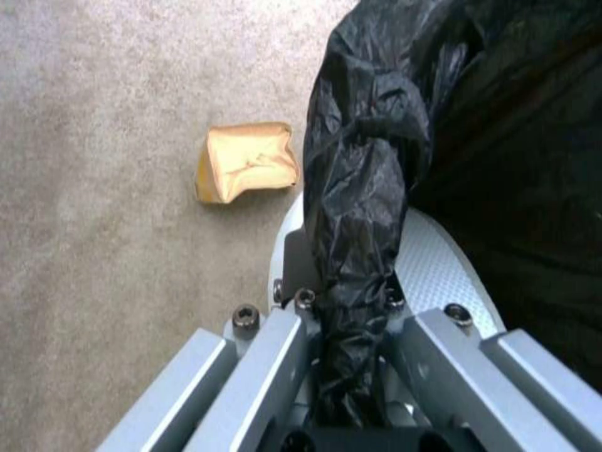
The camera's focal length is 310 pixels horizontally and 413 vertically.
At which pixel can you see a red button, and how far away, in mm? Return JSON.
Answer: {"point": null, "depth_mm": null}
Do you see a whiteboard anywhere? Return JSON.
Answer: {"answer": false}
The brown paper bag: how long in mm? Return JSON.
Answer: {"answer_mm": 150}
